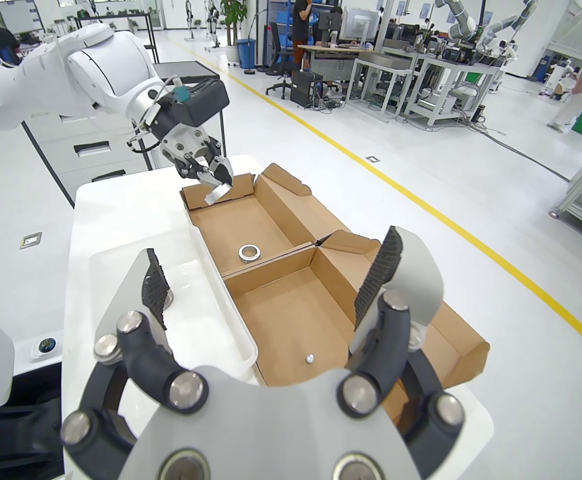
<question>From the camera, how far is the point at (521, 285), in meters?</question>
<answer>1.455</answer>
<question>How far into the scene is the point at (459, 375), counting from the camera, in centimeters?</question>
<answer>38.6</answer>
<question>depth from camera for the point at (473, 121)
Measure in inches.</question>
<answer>144.1</answer>
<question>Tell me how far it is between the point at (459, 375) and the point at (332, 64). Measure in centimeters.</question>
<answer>440.2</answer>
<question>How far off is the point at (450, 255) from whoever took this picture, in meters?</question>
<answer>1.596</answer>
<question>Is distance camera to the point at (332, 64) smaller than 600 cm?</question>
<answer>Yes</answer>
